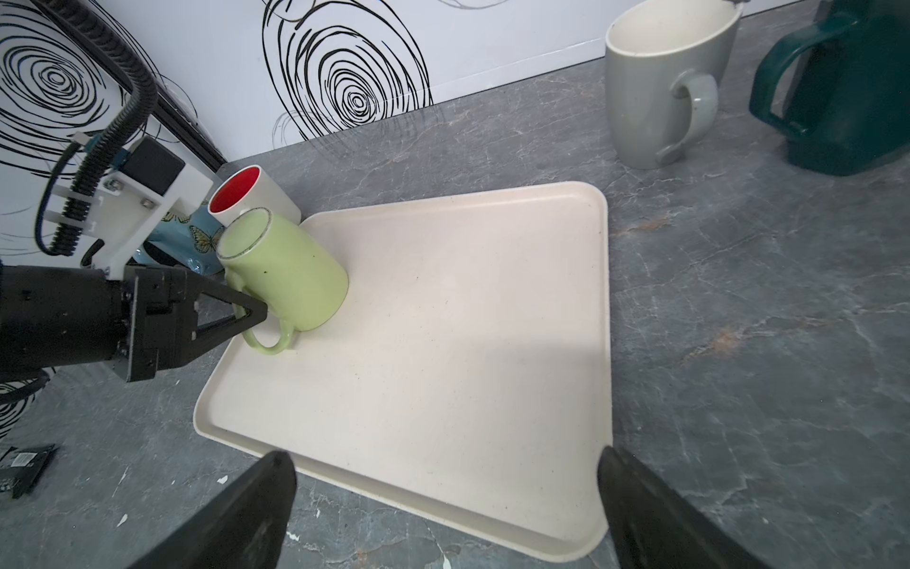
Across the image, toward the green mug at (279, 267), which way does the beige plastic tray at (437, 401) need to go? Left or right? Left.
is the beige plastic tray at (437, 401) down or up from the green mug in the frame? Down.
